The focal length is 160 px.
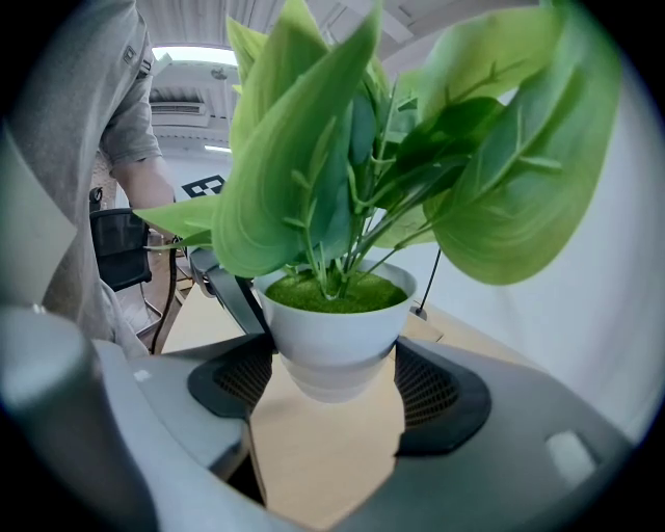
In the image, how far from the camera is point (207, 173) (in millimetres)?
3379

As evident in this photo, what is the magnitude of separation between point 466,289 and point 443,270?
0.139 meters

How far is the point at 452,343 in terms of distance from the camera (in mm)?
404

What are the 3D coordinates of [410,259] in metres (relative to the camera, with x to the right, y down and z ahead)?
(0.430, -0.015, 0.831)

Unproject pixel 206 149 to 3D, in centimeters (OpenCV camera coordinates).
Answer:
(-342.4, -302.5, 295.8)

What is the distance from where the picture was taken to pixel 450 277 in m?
0.637

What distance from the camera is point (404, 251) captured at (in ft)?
2.845

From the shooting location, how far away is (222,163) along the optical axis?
3588mm

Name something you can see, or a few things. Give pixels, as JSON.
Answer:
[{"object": "white pot", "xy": [336, 330]}]

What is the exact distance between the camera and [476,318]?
511 millimetres

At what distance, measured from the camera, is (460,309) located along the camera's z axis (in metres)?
0.579

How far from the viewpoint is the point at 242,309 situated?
113 mm
